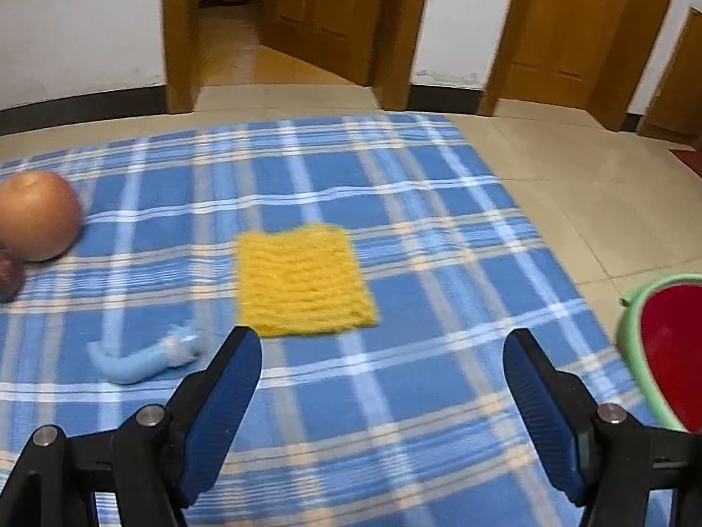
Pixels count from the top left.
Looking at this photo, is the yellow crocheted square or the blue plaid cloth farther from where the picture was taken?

The yellow crocheted square.

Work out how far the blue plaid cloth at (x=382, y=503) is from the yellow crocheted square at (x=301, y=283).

~14.0 centimeters

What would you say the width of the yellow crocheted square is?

Best guess: 7.9 centimeters.

